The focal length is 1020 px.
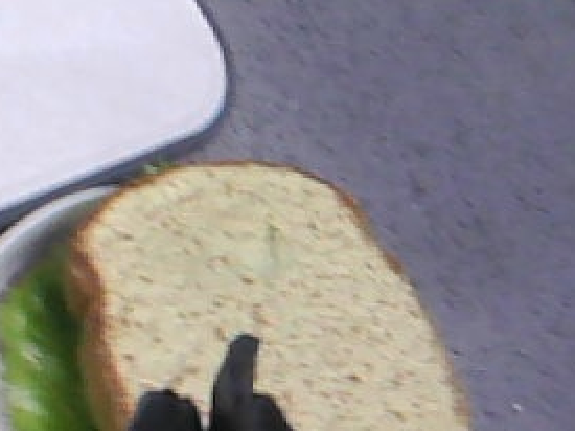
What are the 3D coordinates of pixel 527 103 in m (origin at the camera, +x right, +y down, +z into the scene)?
(0.125, -0.058, 0.547)

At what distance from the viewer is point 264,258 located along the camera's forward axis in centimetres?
29.7

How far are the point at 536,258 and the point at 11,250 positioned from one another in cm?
28.2

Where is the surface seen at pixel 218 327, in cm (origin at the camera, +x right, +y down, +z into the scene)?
(-1.9, 3.0, 27.7)

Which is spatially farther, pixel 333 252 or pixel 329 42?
pixel 329 42

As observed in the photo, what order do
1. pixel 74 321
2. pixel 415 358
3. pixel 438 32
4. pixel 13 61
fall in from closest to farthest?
pixel 74 321, pixel 415 358, pixel 13 61, pixel 438 32

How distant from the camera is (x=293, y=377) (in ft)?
0.93

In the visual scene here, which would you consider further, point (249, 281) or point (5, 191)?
point (5, 191)

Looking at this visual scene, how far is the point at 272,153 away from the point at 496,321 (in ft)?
0.42

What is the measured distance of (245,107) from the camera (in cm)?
41.3

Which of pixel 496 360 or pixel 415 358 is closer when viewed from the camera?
pixel 415 358

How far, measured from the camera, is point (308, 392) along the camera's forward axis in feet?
0.93

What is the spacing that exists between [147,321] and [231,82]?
168mm

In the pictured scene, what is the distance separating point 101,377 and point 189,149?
14.0 centimetres

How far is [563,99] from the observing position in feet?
1.88

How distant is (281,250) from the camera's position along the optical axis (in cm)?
30.1

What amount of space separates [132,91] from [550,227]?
0.786 feet

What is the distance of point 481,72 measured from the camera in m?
0.53

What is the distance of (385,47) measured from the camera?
49.0cm

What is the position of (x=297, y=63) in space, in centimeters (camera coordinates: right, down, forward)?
(0.4, -6.5, 44.5)

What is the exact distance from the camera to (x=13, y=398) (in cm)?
27.5

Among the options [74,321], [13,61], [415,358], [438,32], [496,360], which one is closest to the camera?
[74,321]

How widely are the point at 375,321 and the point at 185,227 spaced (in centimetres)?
6.5
